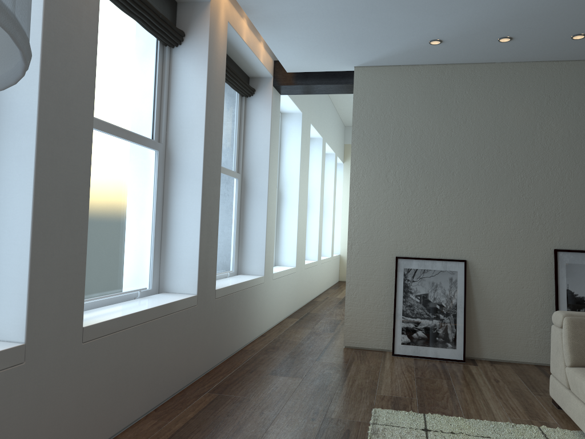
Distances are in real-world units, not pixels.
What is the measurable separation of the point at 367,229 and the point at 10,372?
385cm

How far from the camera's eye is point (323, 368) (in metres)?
4.49

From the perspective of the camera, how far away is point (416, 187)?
5.26 m

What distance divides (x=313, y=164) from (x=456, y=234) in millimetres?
4804

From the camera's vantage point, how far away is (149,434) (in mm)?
2917

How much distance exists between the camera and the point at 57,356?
2.35 m

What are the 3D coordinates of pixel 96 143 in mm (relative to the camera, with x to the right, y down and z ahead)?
(-1220, -474, 3151)

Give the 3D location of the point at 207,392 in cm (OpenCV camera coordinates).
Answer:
(-62, 126, 370)

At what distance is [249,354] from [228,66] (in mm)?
2837

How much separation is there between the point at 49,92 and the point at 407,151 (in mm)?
3804

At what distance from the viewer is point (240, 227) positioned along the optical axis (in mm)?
5948

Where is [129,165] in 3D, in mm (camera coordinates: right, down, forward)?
(-1137, -378, 3545)

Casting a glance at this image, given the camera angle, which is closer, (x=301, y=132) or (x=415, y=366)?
(x=415, y=366)

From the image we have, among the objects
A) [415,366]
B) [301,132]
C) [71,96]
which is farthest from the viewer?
[301,132]

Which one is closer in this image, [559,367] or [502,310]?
[559,367]

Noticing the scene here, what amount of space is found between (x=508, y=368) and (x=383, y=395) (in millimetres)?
1676

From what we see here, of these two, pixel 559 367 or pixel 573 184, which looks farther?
pixel 573 184

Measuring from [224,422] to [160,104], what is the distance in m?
2.42

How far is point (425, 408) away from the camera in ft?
11.7

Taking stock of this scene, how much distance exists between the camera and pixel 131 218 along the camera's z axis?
3585 mm

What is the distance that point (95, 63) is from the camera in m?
2.56

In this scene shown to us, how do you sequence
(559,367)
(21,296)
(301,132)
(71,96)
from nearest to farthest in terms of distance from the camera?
(21,296) → (71,96) → (559,367) → (301,132)

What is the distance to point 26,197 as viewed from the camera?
2.17 meters
